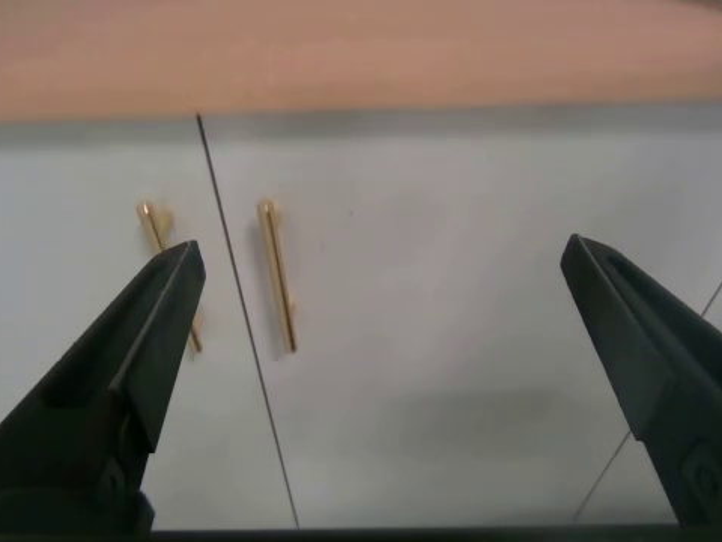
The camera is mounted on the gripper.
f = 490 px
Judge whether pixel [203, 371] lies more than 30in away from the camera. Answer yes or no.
no
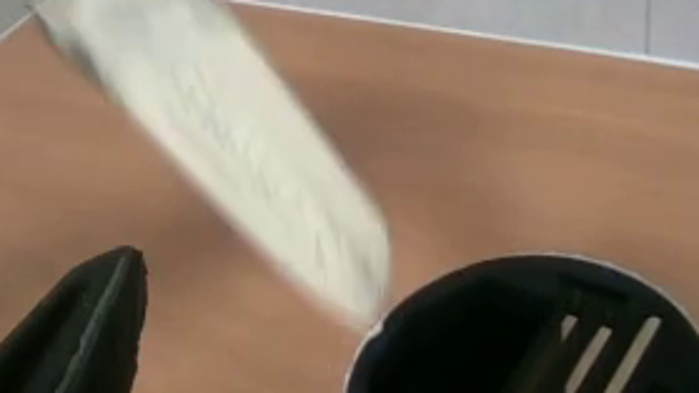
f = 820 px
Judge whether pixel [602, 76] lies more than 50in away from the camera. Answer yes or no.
no
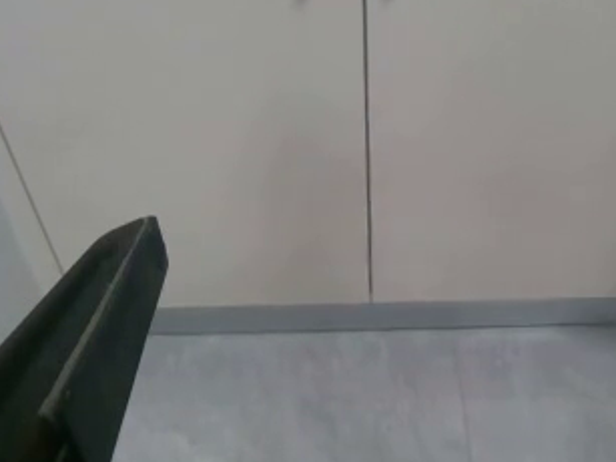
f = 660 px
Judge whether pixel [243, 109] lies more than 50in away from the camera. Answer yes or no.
no
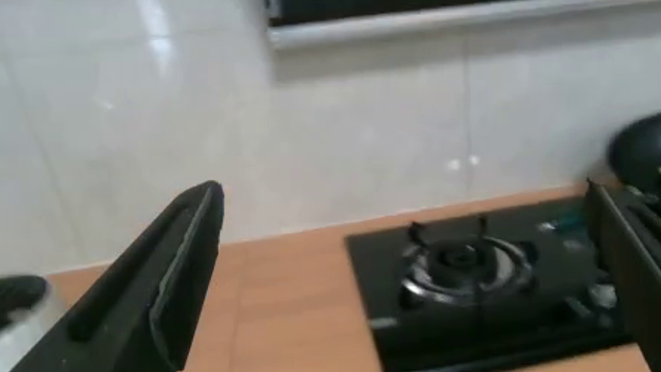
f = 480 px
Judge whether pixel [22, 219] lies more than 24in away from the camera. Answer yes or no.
yes
